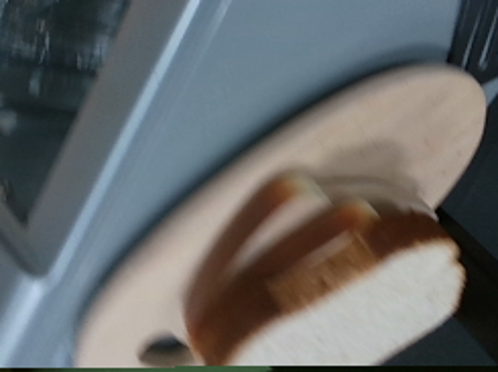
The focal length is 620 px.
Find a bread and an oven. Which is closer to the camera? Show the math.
Bread: pixel (346, 289), depth ≈ 20.7 cm
Oven: pixel (23, 96), depth ≈ 32.6 cm
Depths: 20.7 < 32.6
Closer: bread
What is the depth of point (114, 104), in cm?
20.7
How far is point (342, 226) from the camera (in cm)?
21.2
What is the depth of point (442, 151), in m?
0.27
